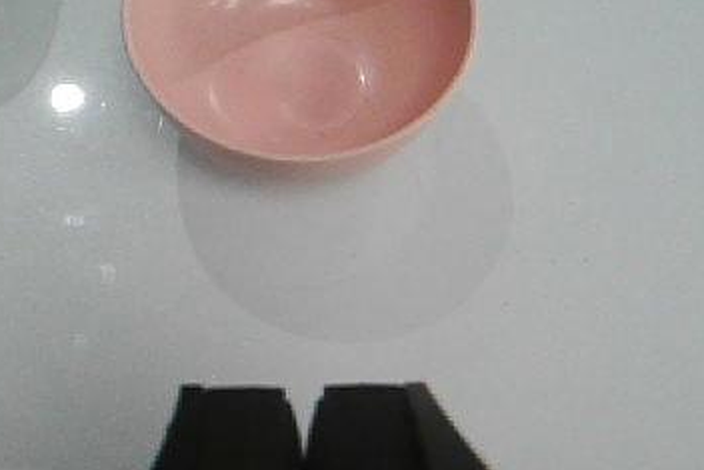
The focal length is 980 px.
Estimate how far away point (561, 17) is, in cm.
44.9
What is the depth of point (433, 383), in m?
0.370
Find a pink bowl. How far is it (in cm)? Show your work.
Location: (299, 9)
Opposite edges: (125, 18), (473, 18)
Size in the image = 473 − 125 = 348 px
Physical size ≈ 13.5 cm
Depth = focal length × physical size / size in the image = 980 × 13.5 / 348 = 38.0 cm
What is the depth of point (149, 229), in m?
0.397
